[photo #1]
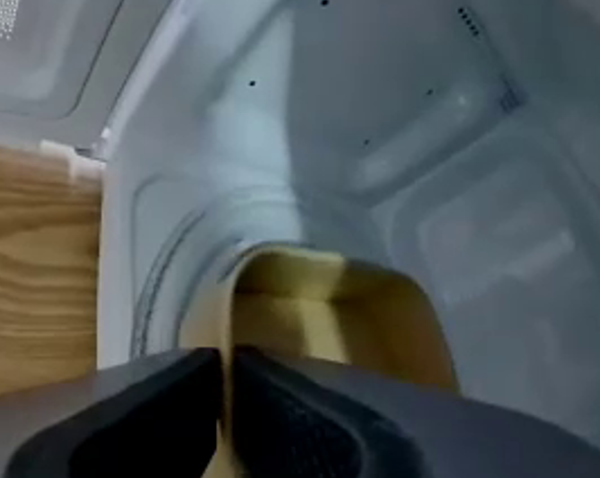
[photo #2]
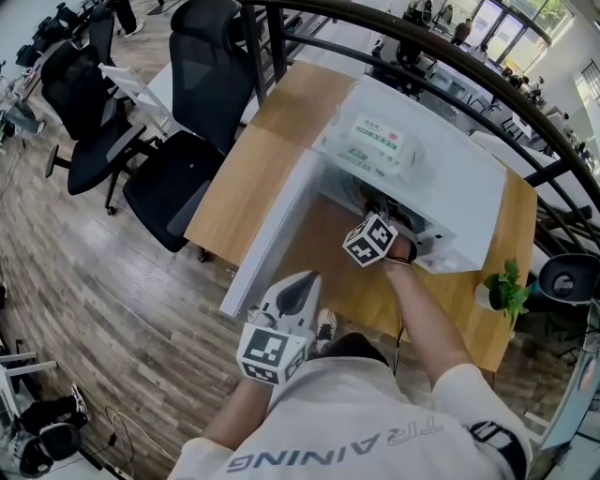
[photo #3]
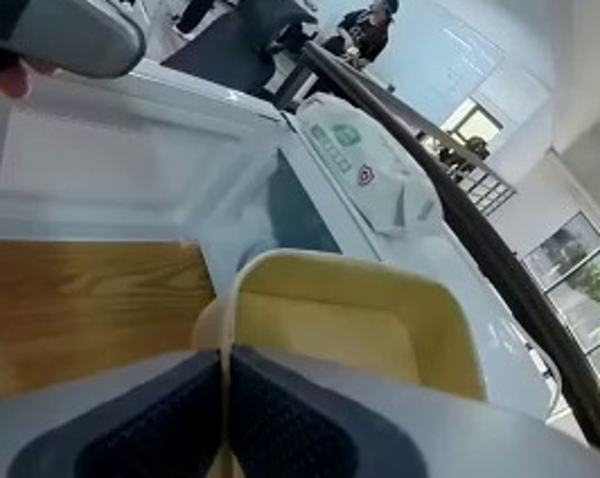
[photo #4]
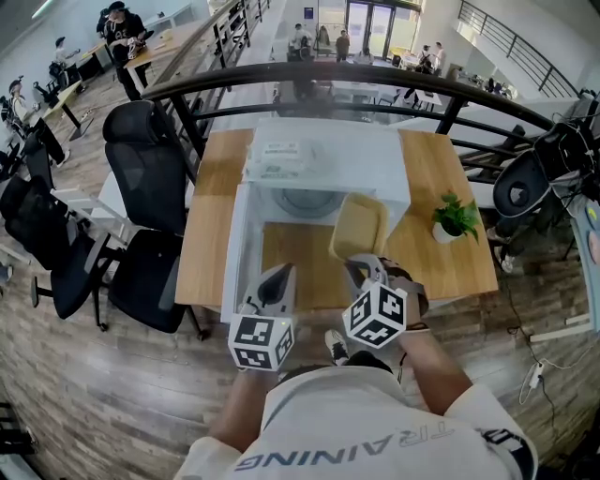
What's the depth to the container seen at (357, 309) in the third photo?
186 mm
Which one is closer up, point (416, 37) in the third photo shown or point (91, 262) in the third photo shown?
point (91, 262) in the third photo shown
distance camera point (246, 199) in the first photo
224 mm
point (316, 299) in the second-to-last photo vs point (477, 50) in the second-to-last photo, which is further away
point (477, 50) in the second-to-last photo
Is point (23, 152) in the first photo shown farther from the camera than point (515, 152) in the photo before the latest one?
no
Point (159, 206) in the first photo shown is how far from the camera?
184 mm
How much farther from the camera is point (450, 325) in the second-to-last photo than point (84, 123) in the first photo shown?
29 mm
